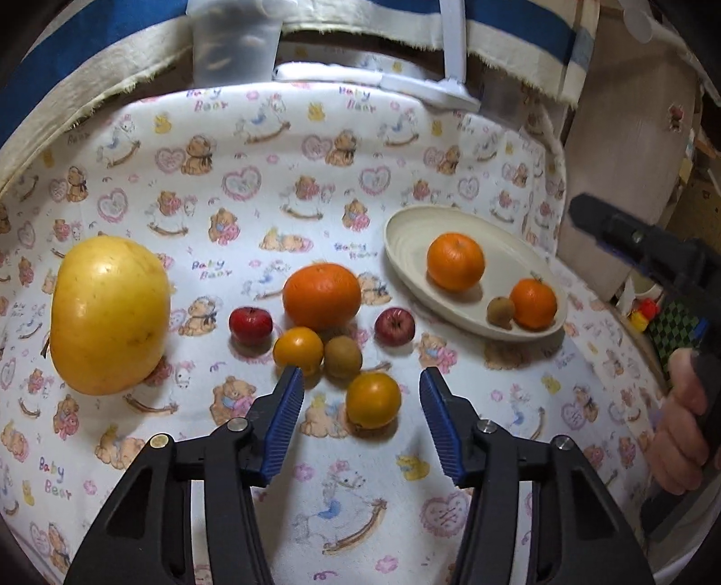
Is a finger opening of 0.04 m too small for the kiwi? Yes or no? No
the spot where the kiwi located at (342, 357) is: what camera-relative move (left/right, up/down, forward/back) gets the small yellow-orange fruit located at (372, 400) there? Left 0.02 m; up 0.02 m; forward 0.02 m
